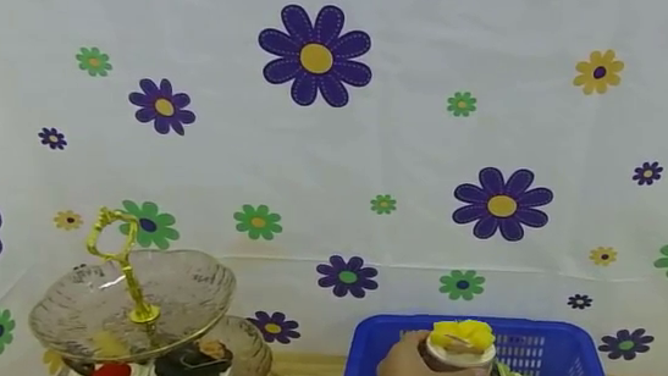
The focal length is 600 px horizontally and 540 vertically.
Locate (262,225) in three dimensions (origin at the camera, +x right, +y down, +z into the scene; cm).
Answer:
(-7.6, 4.7, 66.8)

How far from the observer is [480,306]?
66.9 cm

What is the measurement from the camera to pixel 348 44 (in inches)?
21.36

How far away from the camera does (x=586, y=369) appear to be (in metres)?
0.572

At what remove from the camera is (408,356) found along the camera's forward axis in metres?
0.519

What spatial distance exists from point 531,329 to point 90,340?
1.485ft

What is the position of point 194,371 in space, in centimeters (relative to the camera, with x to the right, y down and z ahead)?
(-11.9, 17.4, 51.6)

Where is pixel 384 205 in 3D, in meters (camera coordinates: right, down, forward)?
(0.052, 0.020, 0.622)

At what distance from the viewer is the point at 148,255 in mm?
572

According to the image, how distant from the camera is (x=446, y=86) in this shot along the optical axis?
542 mm

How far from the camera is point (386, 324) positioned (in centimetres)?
67.2

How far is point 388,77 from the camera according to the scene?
548mm

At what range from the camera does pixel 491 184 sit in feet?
1.923
